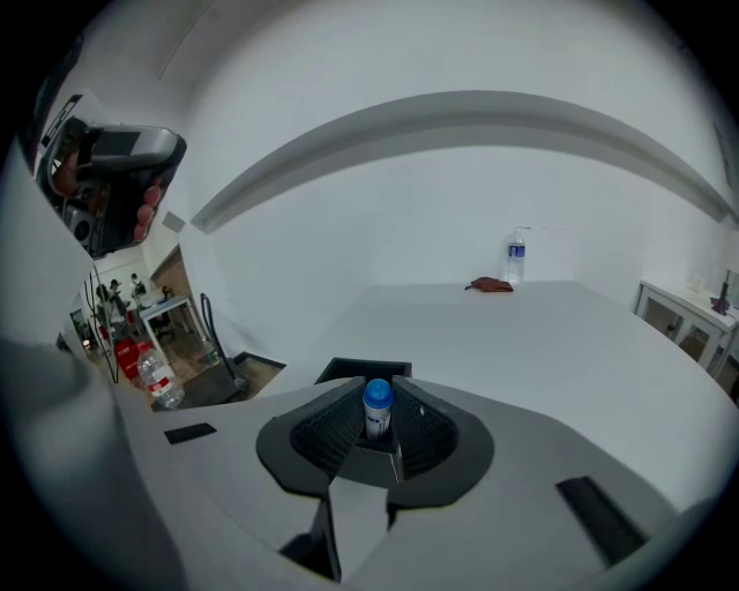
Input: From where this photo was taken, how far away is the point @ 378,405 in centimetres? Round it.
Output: Roughly 10 cm.
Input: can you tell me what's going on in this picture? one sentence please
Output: a fisheye view from a gripper shows its dark jaws around a small white container with a blue top, over a white table in a white-walled room.
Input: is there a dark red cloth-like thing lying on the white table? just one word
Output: yes
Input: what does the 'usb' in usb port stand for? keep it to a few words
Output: universal serial bus
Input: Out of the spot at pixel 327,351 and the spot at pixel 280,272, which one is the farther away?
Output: The spot at pixel 280,272 lies farther out.
